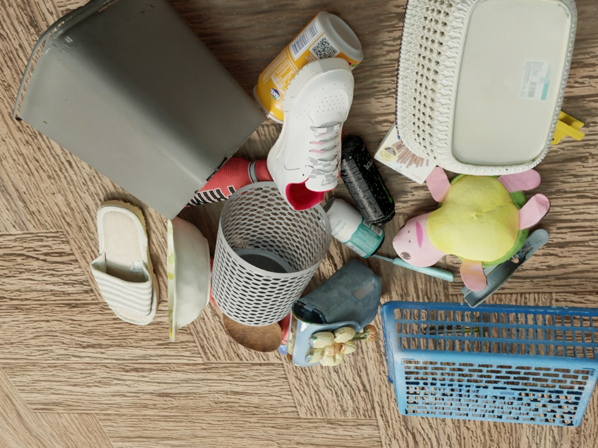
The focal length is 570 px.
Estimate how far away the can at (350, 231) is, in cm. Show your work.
Edge pixels: (323, 206), (378, 248)
Actual span across the view ~ 10.7 cm
Apparent span = sqrt((378 - 323)**2 + (248 - 206)**2) = 69 px
Depth = focal length * actual span / apparent span = 570 * 10.7 / 69 = 88.4 cm
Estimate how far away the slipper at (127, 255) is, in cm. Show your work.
Edge pixels: (109, 200), (134, 324)
Actual span across the view ~ 22.5 cm
Apparent span = sqrt((134 - 109)**2 + (324 - 200)**2) = 126 px
Depth = focal length * actual span / apparent span = 570 * 22.5 / 126 = 101.8 cm
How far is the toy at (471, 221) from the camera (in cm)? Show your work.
Edge pixels: (534, 169), (468, 289)
Actual span across the view ~ 19.7 cm
Apparent span = sqrt((534 - 468)**2 + (289 - 169)**2) = 137 px
Depth = focal length * actual span / apparent span = 570 * 19.7 / 137 = 82.0 cm
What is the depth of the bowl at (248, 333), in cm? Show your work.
Edge pixels: (223, 325), (282, 335)
Actual span across the view ~ 10.0 cm
Apparent span = sqrt((282 - 223)**2 + (335 - 325)**2) = 60 px
Depth = focal length * actual span / apparent span = 570 * 10.0 / 60 = 95.0 cm
